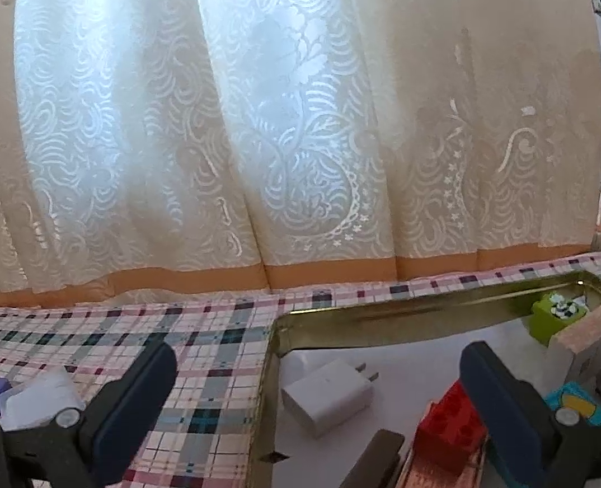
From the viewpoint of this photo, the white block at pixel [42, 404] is 7.7 inches away.
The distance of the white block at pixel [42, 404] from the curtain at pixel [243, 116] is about 12.8 inches.
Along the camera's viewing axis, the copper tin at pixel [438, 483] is 5.0 inches out.
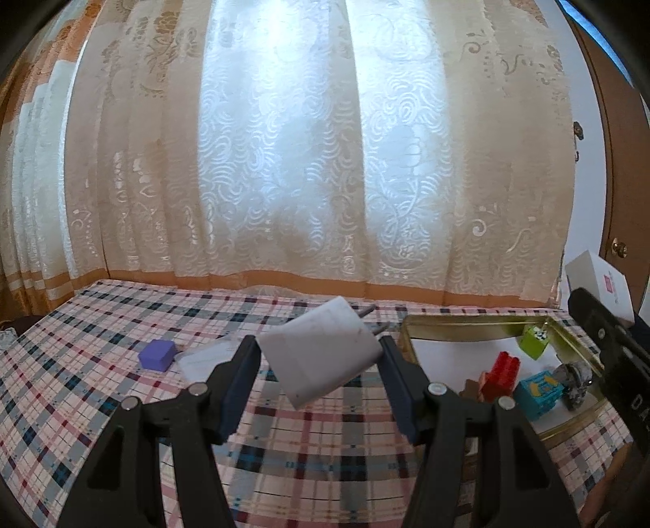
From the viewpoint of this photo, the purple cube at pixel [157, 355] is 9.0 inches away.
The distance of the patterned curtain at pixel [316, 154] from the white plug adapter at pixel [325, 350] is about 12.4 inches.
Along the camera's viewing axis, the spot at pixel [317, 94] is 11.5 inches out.
